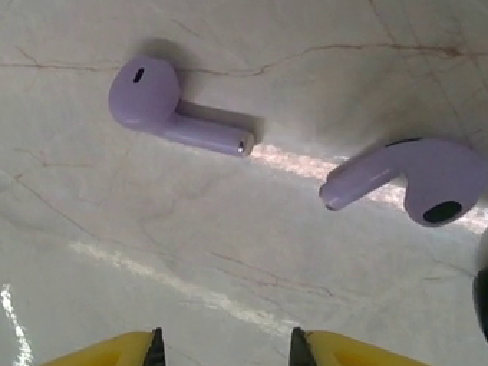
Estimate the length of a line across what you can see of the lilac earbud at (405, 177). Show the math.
Actual span ≈ 2.7 cm
Opposite edges: (340, 166), (483, 191)
Span in pixels = √((483 − 340)² + (191 − 166)²) = 145 px
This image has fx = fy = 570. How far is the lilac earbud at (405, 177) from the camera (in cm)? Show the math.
Distance = focal length × actual span ÷ span in pixels = 570 × 2.7 ÷ 145 = 10.6 cm
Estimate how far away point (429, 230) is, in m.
0.113
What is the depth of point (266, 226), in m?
0.131
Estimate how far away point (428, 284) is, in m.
0.119
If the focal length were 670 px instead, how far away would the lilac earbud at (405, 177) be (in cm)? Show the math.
Distance = focal length × actual span ÷ span in pixels = 670 × 2.7 ÷ 145 = 12.5 cm
